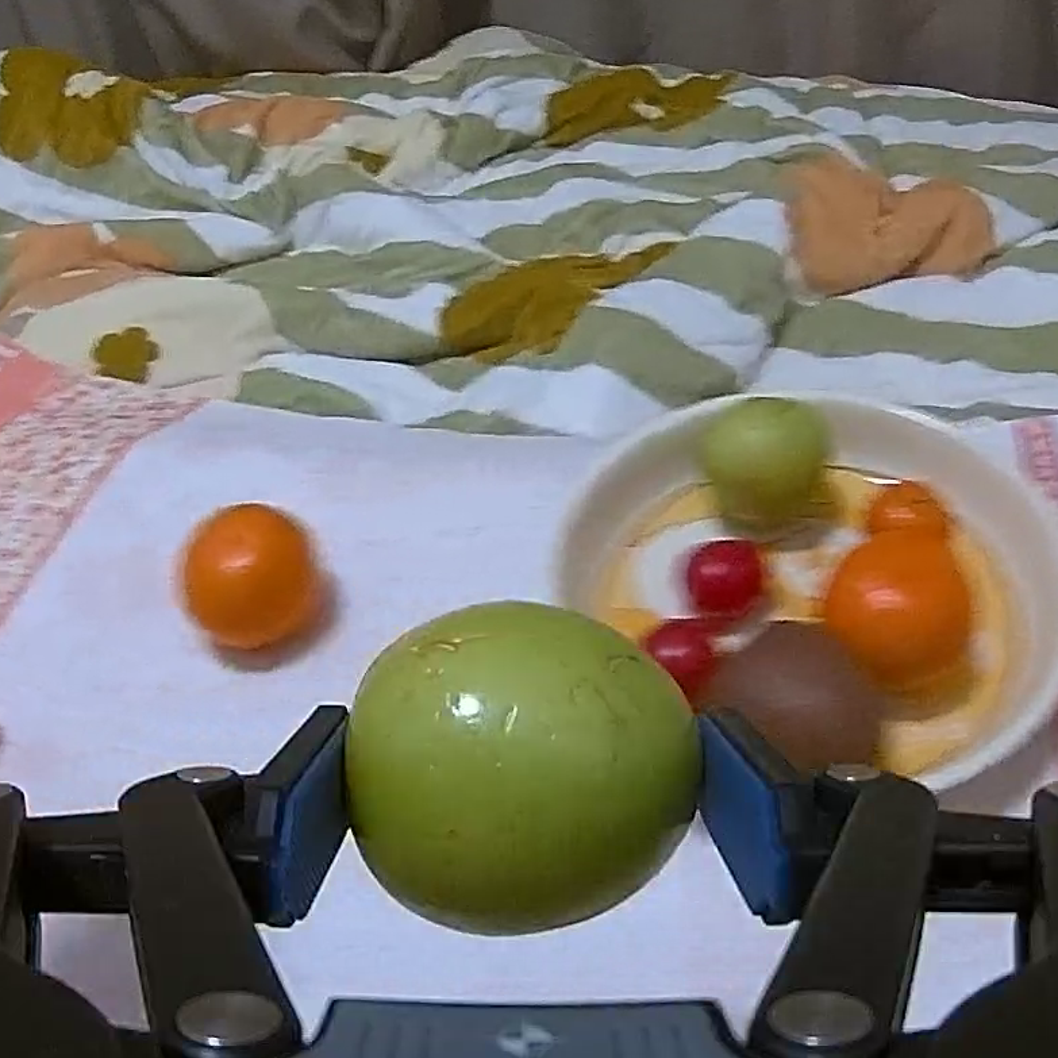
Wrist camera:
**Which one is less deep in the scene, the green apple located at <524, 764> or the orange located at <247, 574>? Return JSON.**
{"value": "green apple"}

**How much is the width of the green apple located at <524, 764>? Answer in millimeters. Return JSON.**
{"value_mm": 45}

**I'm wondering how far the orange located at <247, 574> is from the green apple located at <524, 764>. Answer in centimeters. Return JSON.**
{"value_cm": 27.8}

